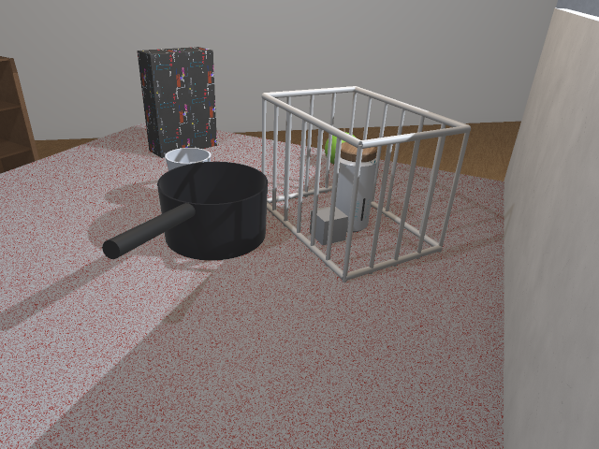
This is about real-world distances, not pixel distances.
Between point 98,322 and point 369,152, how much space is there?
456 millimetres

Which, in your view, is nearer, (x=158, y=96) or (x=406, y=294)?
(x=406, y=294)

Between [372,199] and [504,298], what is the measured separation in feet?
1.035

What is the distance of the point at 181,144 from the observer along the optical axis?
1.051m

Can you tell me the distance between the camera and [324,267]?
2.189ft

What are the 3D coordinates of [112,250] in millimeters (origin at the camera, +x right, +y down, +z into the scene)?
(-199, 27, 472)

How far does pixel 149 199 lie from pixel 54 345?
38.3cm

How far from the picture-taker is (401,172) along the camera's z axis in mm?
1023

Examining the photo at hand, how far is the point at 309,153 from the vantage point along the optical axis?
0.837 metres

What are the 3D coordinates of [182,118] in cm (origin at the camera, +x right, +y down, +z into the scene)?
(-27.1, -24.7, 102.8)

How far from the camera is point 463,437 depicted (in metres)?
0.424

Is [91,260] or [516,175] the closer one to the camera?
[91,260]

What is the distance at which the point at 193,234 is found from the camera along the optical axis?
0.647m

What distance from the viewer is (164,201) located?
0.650 meters

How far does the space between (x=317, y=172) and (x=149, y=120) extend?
1.820ft

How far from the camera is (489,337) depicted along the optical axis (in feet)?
1.801

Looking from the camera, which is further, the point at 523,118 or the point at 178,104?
the point at 178,104

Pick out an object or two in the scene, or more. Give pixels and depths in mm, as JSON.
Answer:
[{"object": "box", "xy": [178, 98], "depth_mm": 1001}, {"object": "block", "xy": [323, 225], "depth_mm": 706}, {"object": "pot", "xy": [204, 222], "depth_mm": 634}, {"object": "jar", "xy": [363, 183], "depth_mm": 716}]
